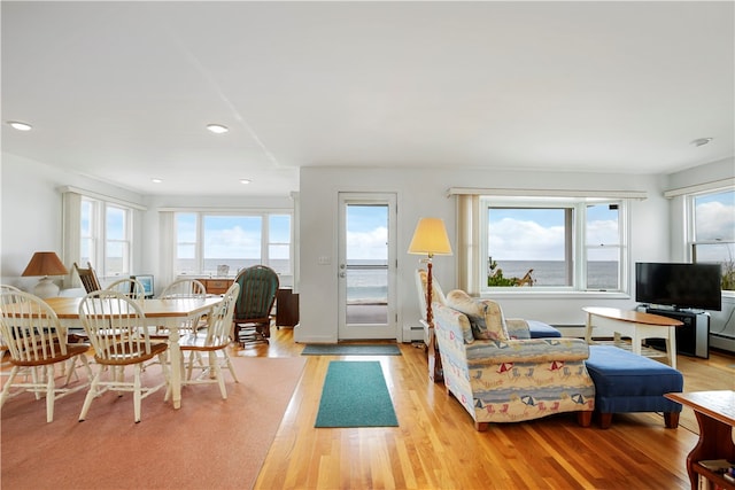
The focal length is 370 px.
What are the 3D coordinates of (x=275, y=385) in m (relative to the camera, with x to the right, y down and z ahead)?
(-0.83, 1.25, 3.33)

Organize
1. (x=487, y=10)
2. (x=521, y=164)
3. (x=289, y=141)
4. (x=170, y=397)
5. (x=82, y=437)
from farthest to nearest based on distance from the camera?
(x=521, y=164) > (x=289, y=141) > (x=170, y=397) > (x=82, y=437) > (x=487, y=10)

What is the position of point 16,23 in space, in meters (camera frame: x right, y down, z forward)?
(-1.77, -1.12, 1.88)

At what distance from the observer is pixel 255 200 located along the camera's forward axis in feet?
24.8

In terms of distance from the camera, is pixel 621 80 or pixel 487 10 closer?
pixel 487 10

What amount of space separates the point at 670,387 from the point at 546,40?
2352 millimetres

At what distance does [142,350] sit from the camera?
2.92m

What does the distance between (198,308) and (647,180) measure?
5.88 meters

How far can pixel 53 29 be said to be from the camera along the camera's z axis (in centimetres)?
193

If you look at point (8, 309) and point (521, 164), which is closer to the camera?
point (8, 309)

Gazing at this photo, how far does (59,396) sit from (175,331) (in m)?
1.04

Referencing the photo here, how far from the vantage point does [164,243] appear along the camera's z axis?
732cm

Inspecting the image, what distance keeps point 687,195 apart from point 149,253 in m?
8.85

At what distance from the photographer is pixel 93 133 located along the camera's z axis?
11.9ft

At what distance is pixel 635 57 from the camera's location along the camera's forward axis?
2.18 metres

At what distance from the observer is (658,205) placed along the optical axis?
521 cm

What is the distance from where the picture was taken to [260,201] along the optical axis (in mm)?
7555

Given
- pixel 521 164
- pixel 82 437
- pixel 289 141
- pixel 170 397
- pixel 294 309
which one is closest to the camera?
pixel 82 437

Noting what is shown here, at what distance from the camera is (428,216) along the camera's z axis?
16.6 feet

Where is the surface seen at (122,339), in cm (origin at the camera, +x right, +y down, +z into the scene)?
(-170, 65, 258)

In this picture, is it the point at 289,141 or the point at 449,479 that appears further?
the point at 289,141

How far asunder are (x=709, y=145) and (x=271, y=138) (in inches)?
179

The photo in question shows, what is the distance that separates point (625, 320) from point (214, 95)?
4378 mm
